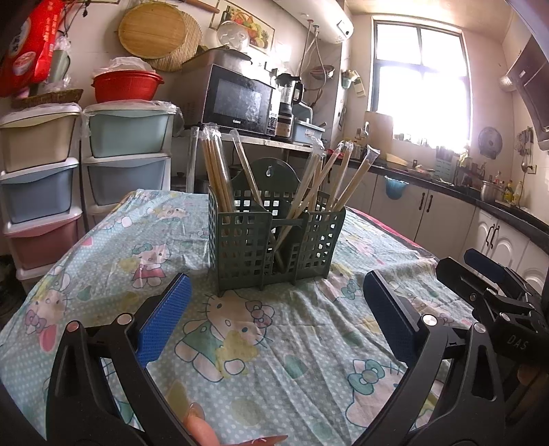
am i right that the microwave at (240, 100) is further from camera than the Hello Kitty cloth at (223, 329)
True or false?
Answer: true
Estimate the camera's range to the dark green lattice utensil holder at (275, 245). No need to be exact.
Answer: ~26 centimeters
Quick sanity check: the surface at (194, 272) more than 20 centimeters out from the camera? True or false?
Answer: true
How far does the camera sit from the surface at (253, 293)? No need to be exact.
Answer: ~25 centimeters
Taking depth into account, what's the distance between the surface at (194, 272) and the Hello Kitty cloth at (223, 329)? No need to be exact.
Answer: ~11 centimeters
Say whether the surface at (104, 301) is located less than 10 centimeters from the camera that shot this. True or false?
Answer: false
